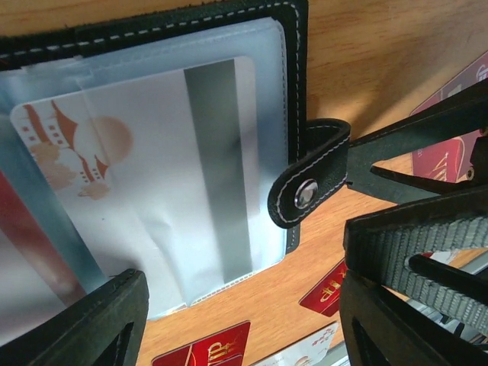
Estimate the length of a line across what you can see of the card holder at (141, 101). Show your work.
Physical size: about 7.4 cm
Edges: (52, 186), (305, 102)
Size in the image = sqrt((305 - 52)^2 + (186 - 102)^2) = 267 px
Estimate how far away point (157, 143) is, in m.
0.07
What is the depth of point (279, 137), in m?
0.09
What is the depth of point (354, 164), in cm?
11.9
